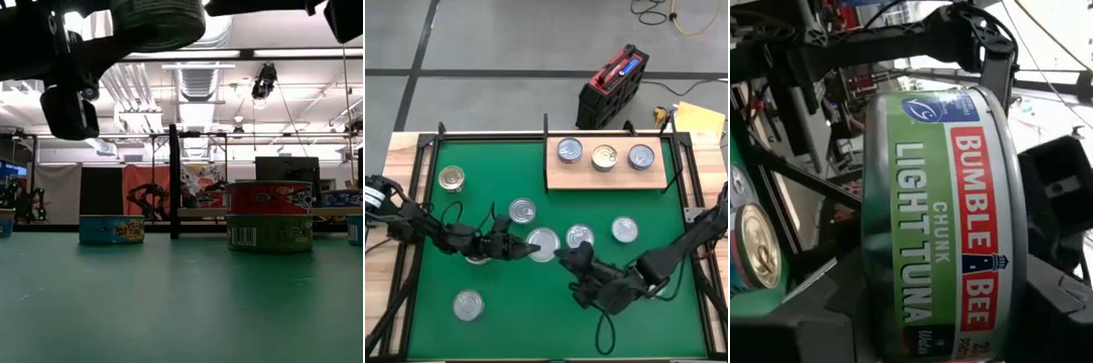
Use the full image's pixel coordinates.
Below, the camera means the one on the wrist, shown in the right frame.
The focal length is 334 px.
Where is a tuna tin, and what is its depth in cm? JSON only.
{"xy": [937, 220], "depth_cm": 6.9}
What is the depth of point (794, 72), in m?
0.50
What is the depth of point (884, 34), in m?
0.49
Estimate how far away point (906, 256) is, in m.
0.07
